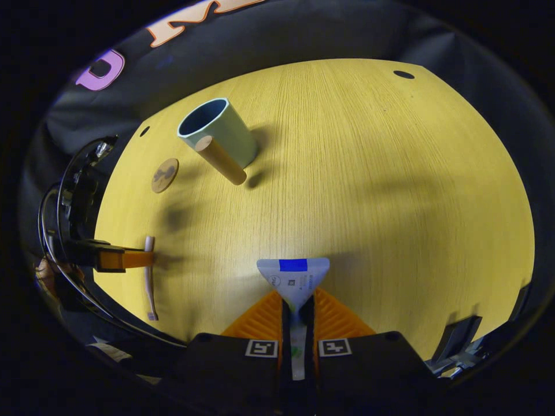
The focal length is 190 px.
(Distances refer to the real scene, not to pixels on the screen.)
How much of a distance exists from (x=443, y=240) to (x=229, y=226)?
266 millimetres

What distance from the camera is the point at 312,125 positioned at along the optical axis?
259mm

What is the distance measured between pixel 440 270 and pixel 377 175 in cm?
15.1

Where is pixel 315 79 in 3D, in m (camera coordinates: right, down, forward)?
(0.074, -0.329, 0.315)

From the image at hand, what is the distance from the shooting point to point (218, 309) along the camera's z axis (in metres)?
0.20

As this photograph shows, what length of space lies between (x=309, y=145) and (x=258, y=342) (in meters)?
0.26

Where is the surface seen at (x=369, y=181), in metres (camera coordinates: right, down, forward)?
(0.108, -0.036, 0.199)

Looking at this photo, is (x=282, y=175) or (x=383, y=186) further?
(x=282, y=175)

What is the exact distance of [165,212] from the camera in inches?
11.46

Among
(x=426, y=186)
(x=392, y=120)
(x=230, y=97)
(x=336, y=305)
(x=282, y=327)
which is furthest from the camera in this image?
(x=230, y=97)

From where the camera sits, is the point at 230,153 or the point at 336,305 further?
the point at 230,153

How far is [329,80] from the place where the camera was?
0.992 feet

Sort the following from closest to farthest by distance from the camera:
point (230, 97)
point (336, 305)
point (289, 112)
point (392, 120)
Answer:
1. point (336, 305)
2. point (392, 120)
3. point (289, 112)
4. point (230, 97)

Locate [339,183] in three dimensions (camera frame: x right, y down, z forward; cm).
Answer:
(7.3, -3.4, 21.1)

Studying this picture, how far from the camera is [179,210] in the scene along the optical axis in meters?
0.28

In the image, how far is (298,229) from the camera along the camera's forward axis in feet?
0.68

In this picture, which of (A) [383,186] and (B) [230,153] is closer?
(A) [383,186]

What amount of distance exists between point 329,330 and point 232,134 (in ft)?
0.77

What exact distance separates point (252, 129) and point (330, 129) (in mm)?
135

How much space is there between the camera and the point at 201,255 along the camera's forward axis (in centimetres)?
23.6

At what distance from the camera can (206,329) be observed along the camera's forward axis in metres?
0.19

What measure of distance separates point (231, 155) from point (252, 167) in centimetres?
4.3

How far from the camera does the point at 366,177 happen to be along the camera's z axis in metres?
0.20
